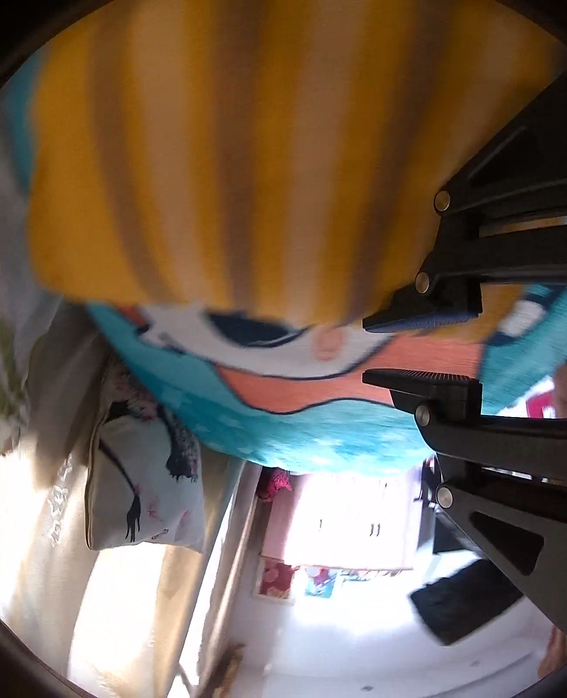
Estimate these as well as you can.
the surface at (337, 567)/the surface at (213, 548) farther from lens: The surface at (337, 567).
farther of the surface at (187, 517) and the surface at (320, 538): The surface at (320, 538).
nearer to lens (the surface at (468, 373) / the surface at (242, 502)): The surface at (468, 373).
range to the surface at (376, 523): 149.0 cm.
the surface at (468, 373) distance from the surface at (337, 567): 179.3 cm.
